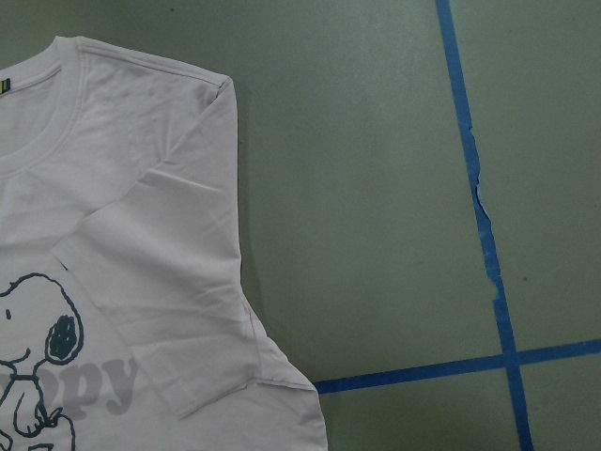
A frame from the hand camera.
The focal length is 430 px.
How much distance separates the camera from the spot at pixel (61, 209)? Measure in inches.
Its depth is about 14.3 inches.
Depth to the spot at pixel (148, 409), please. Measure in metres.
I'd estimate 0.345 metres.
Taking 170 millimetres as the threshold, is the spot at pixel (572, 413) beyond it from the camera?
Yep
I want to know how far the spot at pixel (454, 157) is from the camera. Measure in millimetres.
The depth is 331 millimetres.
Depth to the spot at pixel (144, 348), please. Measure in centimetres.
34.8 centimetres from the camera.
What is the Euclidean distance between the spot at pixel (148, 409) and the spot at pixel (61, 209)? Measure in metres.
Close to 0.179 metres.
